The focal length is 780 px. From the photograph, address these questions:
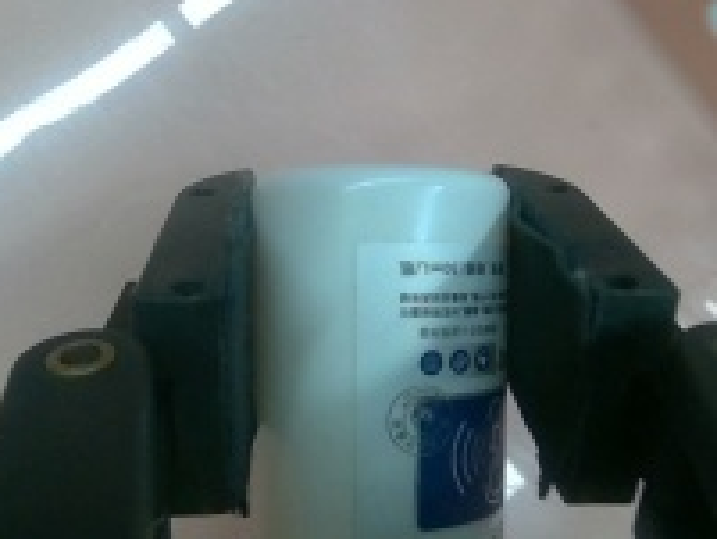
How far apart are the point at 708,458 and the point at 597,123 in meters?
0.091

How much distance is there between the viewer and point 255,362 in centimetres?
9.9

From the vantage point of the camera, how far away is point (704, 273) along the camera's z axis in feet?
0.485

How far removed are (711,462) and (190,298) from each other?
51 mm

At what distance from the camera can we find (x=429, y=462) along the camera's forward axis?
0.092 metres

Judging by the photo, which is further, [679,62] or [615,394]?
[679,62]

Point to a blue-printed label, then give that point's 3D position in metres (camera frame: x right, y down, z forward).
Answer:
[383, 430], at (0.003, 0.019, 0.092)

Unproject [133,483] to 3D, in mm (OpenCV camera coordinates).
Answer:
(-18, 17, 60)

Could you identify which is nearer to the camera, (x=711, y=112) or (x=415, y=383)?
(x=415, y=383)

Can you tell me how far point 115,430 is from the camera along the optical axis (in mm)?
66

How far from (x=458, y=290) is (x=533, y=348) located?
0.036ft

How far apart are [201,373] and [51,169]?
0.074 meters

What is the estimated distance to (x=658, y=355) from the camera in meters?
0.081

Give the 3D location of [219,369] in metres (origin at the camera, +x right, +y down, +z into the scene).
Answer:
(-0.015, 0.010, 0.080)

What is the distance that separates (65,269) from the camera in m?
0.136

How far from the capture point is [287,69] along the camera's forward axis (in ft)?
0.466

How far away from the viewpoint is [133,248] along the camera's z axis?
0.450ft

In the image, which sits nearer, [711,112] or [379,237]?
[379,237]
